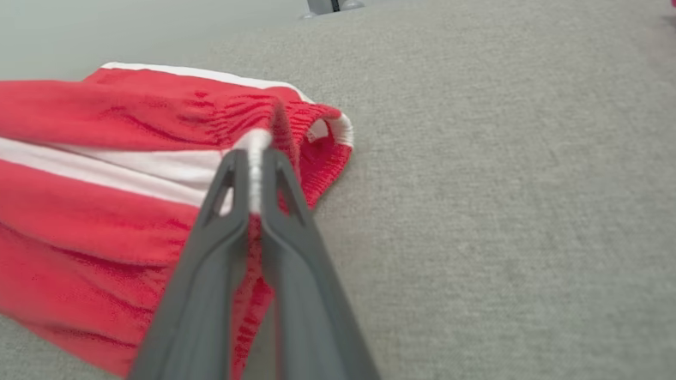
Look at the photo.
Depth reading at the spot at pixel (509, 177) in centimeters? Return JSON. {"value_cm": 19.3}
Which is the more distant of the spot at pixel (542, 156) and the spot at pixel (491, 295)? Return JSON. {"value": "spot at pixel (542, 156)"}
Nearer to camera: the spot at pixel (408, 221), or the spot at pixel (544, 115)? Return JSON. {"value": "spot at pixel (408, 221)"}
What's the distance from my viewpoint to the spot at pixel (400, 130) in centimeters? Return JSON. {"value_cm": 22.5}
